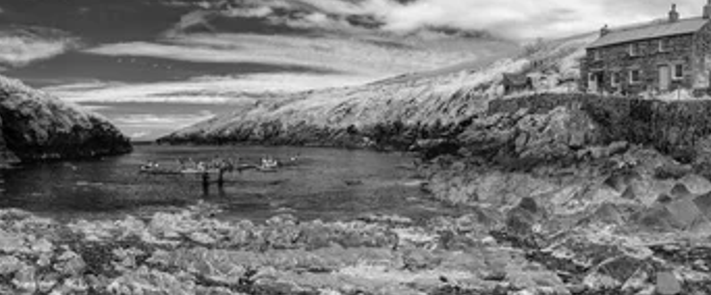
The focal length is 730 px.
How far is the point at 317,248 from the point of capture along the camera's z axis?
84.9 ft

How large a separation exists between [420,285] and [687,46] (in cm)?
4921

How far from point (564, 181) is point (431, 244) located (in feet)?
52.1

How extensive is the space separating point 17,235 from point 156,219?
7774mm

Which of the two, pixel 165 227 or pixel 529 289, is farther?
pixel 165 227

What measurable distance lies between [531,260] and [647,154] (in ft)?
64.5

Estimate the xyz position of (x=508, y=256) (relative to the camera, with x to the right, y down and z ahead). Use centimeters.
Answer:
(520, 376, 2536)

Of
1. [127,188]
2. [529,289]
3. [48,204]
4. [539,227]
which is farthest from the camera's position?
[127,188]

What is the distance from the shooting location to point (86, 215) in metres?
34.8

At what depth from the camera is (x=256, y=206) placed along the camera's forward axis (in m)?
40.8

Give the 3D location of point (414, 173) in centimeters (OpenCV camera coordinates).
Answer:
(489, 221, 6162)

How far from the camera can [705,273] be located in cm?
2283

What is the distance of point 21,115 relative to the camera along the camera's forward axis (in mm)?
76201

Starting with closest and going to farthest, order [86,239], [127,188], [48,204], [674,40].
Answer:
[86,239]
[48,204]
[127,188]
[674,40]

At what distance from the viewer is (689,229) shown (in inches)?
1158

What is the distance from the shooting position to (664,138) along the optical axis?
4952cm

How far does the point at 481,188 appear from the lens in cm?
4445

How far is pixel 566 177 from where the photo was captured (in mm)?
41664

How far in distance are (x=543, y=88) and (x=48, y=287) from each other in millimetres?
59416

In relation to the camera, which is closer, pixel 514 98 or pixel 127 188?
pixel 127 188

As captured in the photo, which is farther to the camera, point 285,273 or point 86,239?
point 86,239

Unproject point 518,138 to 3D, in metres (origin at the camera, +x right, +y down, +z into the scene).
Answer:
(11.27, -0.62, 51.77)

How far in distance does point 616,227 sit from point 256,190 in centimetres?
2587
